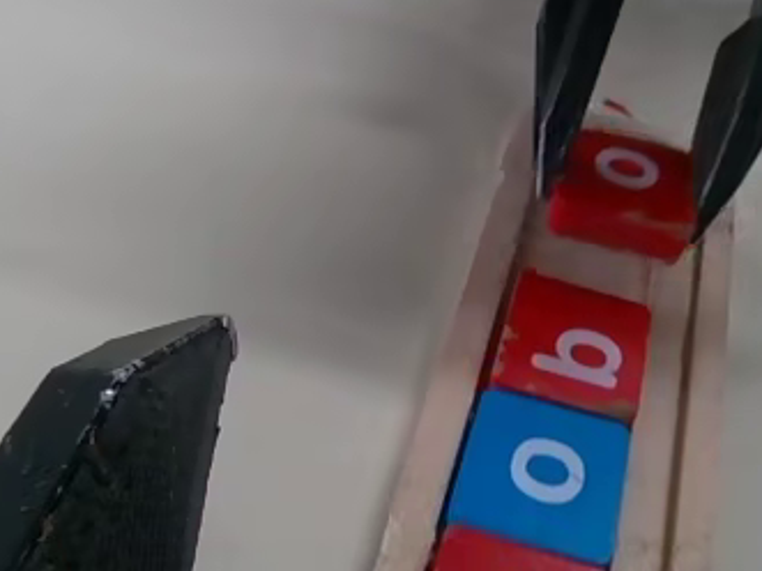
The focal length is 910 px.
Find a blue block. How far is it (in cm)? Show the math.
Position in the image: (542, 470)
Endpoints: (464, 453), (619, 496)
Size in the image = √((619 − 464)² + (496 − 453)²) = 161 px
Real size ≈ 2.9 cm
Distance = focal length × real size / size in the image = 910 × 2.9 / 161 = 16.4 cm
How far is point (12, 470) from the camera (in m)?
0.065
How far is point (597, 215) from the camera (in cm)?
19.5
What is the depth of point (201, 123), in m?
0.234
